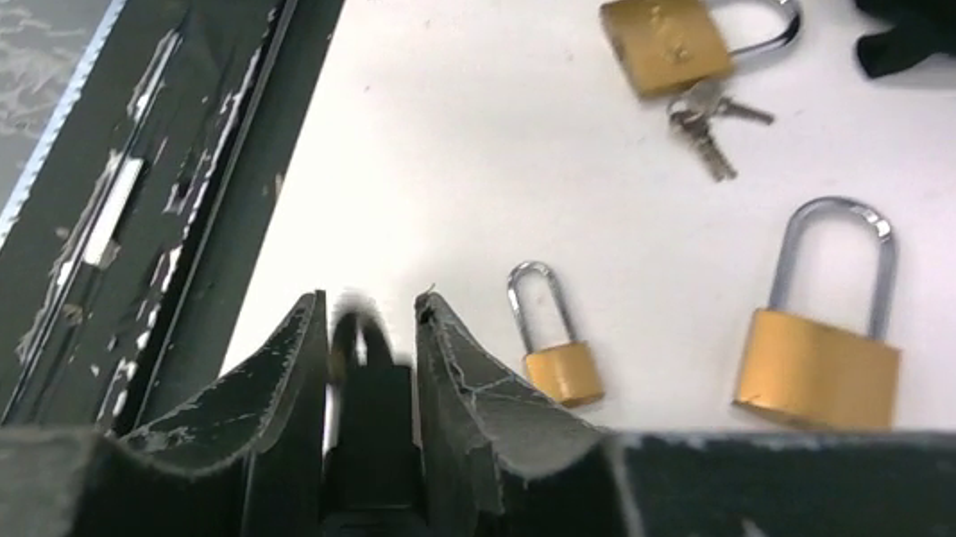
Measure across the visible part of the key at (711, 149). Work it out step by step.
Physical size ≈ 4.5 cm
Opposite edges: (679, 108), (733, 177)
Apparent size = √((733 - 679)² + (177 - 108)²) = 88 px
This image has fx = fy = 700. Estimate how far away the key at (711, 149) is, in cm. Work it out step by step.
Depth = focal length · physical size / apparent size = 700 · 4.5 / 88 = 35.8 cm
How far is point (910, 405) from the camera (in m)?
0.29
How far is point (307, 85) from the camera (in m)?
0.44
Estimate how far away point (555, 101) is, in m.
0.39
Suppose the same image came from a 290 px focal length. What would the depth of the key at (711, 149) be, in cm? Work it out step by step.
Depth = focal length · physical size / apparent size = 290 · 4.5 / 88 = 14.8 cm
